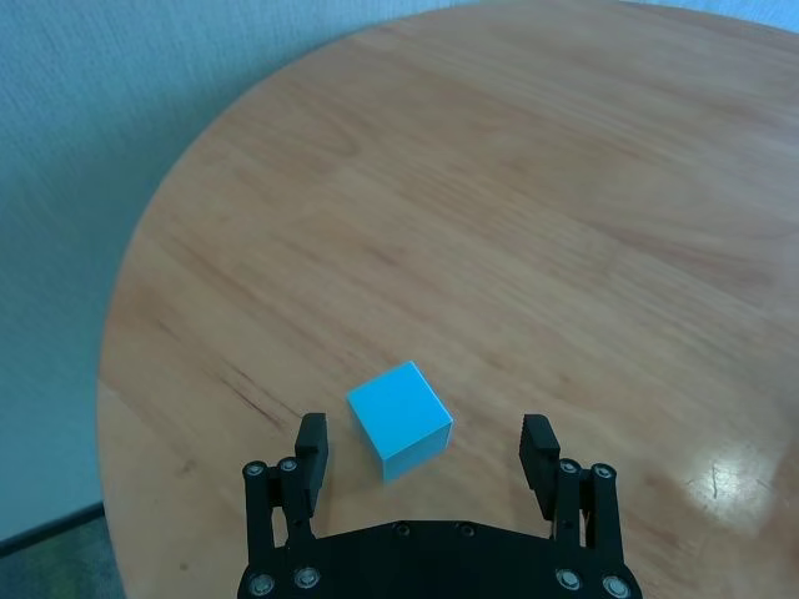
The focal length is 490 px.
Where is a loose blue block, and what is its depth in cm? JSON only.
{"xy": [401, 421], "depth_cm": 18.0}
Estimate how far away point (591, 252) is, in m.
0.267
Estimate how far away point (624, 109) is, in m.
0.344
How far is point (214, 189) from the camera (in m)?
0.297
